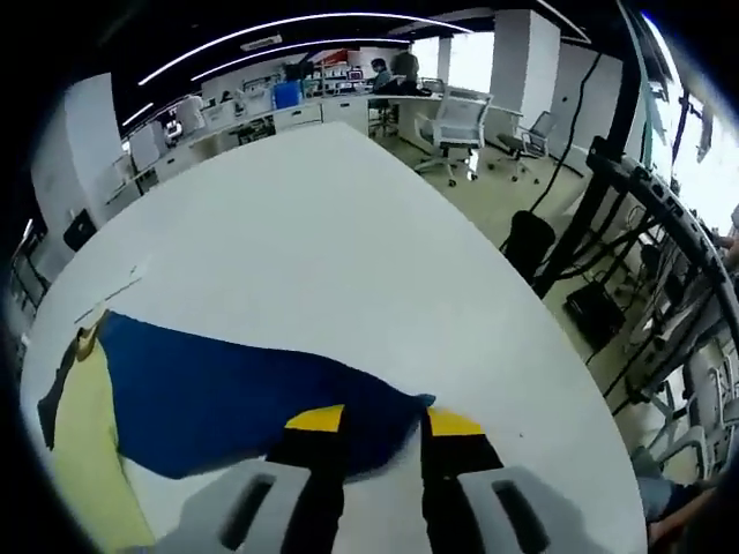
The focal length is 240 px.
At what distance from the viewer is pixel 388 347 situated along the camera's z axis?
0.574ft

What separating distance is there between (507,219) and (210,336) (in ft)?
6.266

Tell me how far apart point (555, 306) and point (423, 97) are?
1993 mm

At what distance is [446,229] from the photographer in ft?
0.866

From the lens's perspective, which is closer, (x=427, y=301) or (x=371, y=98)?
(x=427, y=301)

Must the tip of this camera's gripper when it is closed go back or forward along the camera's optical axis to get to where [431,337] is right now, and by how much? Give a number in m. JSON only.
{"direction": "forward", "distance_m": 0.052}

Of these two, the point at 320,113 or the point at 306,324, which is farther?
the point at 320,113

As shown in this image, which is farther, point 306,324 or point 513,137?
point 513,137

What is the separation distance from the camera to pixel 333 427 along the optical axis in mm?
84

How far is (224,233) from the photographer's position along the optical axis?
278mm

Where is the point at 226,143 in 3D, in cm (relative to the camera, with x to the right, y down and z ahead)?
(-233.4, -231.2, 257.9)

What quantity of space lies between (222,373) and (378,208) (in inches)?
9.90

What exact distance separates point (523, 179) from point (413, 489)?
9.711 feet

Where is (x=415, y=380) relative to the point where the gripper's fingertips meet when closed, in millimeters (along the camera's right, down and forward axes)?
(12, 2, 31)

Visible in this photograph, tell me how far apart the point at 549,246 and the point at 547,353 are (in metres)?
1.221

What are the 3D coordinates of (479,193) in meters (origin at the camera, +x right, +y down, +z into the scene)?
(0.850, -0.893, 1.850)

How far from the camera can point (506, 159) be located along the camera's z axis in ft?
8.283

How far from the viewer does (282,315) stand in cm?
19.4

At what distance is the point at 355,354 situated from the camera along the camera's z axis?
6.77 inches

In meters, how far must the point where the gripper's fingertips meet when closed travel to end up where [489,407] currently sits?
0.068

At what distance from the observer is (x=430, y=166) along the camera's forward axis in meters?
2.181

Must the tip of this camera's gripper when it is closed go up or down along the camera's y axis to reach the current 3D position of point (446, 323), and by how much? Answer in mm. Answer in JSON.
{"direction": "up", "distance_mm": 34}

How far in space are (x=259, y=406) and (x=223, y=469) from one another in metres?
0.059

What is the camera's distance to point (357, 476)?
11.9 cm

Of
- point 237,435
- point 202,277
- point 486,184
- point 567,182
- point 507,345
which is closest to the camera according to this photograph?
point 237,435

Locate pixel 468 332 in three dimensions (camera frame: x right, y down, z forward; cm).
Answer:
(6.8, 2.9, 18.1)

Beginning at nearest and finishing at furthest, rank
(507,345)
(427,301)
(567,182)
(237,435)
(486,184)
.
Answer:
1. (237,435)
2. (507,345)
3. (427,301)
4. (486,184)
5. (567,182)
